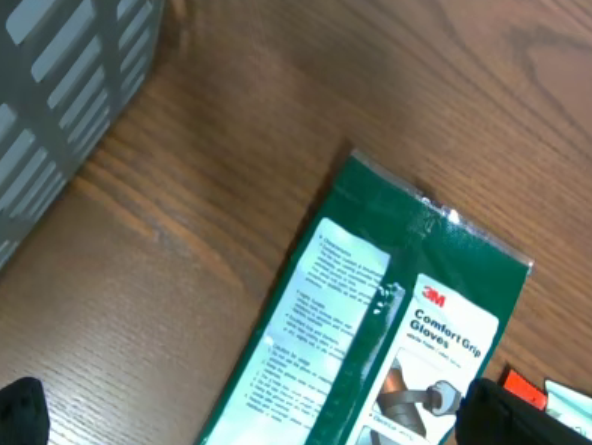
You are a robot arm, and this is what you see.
**Question:** Which object, the spot at (535, 234) or the spot at (321, 442), has more distance to the camera? Tell me briefly.
**Answer:** My answer is the spot at (535, 234).

**Question:** The spot at (399, 2) — depth? Tell me briefly.
**Answer:** 35.0 centimetres, roughly.

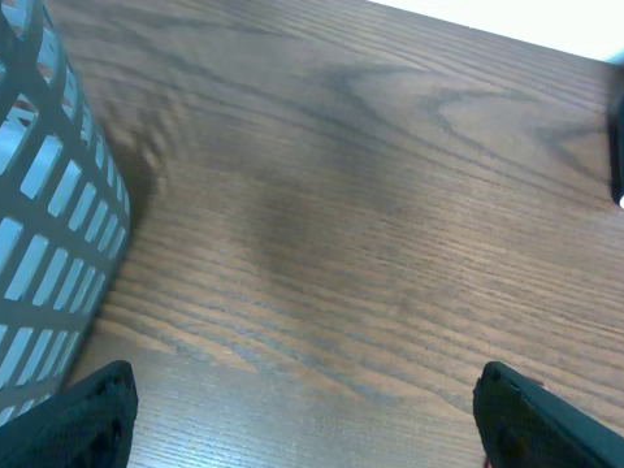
**Question:** Which object, the spot at (315, 290) or the spot at (490, 40), has more distance to the camera? Tell me briefly.
**Answer:** My answer is the spot at (490, 40).

**Question:** The spot at (533, 90) — depth? Tell me briefly.
**Answer:** 39.7 centimetres, roughly.

